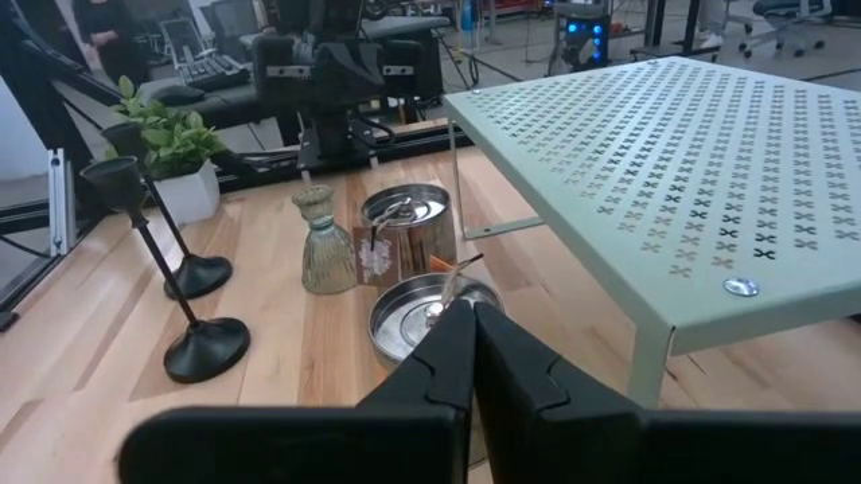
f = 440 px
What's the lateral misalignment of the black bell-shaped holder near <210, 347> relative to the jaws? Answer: Should be 19 centimeters left.
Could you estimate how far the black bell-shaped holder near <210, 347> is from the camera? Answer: Estimated at 35 centimeters.
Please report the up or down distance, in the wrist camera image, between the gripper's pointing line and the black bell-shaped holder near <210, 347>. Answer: 15 centimeters down relative to the gripper axis.
